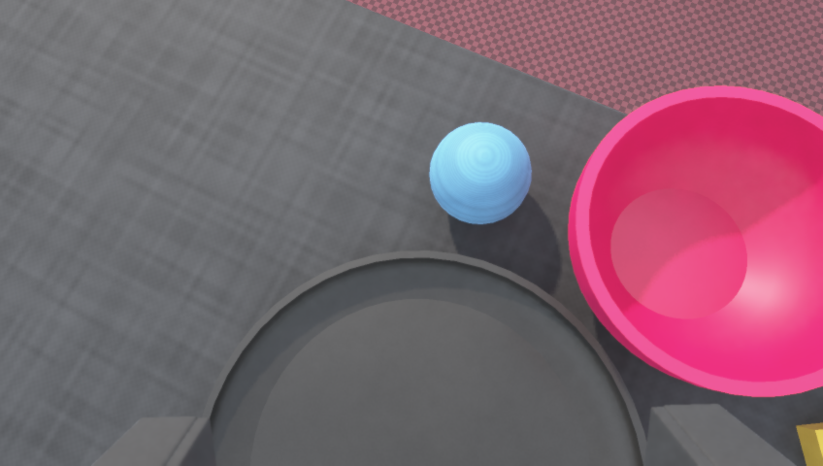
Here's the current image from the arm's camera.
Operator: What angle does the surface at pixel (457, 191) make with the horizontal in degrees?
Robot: 49 degrees
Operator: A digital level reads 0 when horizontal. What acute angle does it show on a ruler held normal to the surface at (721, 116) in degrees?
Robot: 10 degrees
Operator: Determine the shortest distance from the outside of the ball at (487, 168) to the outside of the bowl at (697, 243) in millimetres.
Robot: 17 millimeters
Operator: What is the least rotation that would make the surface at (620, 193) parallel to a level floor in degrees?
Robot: 38 degrees
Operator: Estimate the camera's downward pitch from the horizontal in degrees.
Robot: 77 degrees
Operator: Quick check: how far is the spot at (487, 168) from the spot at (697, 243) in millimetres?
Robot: 97 millimeters
